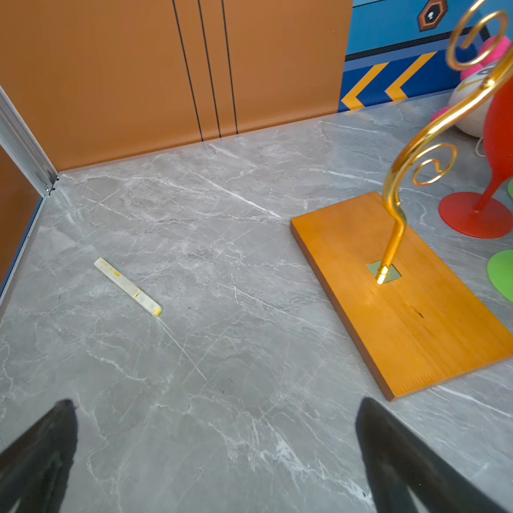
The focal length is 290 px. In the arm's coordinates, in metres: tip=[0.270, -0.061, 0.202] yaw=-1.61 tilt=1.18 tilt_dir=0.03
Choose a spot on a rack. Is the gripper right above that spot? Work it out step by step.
Rack: at (392, 246)
Going straight down, the gripper lands at: (250, 476)
Error right in the picture ≈ 0.154 m
Error up in the picture ≈ 0.160 m
Picture right, in the arm's axes = (cos(yaw), sin(yaw)) = (cos(-1.61), sin(-1.61)) = (-0.039, -0.999)
Picture up, in the arm's axes = (-sin(yaw), cos(yaw)) = (0.999, -0.039)
Move = error right * picture right + error up * picture up = 0.154 * (-0.039, -0.999) + 0.160 * (0.999, -0.039) = (0.154, -0.160) m
Target = tip + move = (0.270, -0.061) + (0.154, -0.160) = (0.424, -0.221) m
Distance to move = sqrt(0.154^2 + (-0.160)^2) = 0.222 m
Lined up (within 0.02 m)? 0.222 >= 0.02, so no
